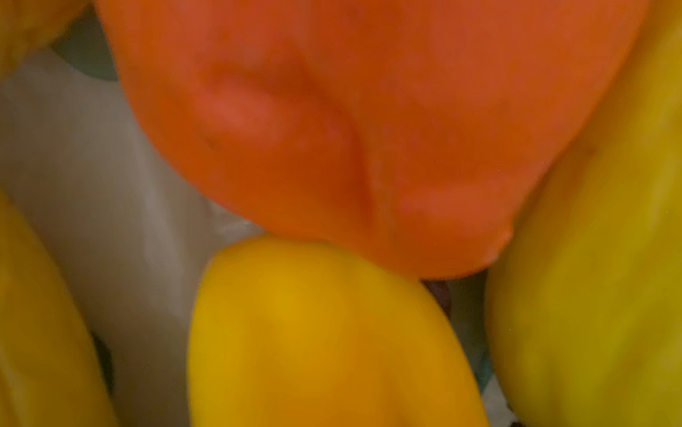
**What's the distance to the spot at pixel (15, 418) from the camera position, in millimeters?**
67

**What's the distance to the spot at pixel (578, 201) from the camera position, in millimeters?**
56

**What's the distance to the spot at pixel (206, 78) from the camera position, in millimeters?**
55

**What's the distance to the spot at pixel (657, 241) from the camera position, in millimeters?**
53

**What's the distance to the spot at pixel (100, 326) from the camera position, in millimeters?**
98

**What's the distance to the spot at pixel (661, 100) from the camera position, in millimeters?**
50

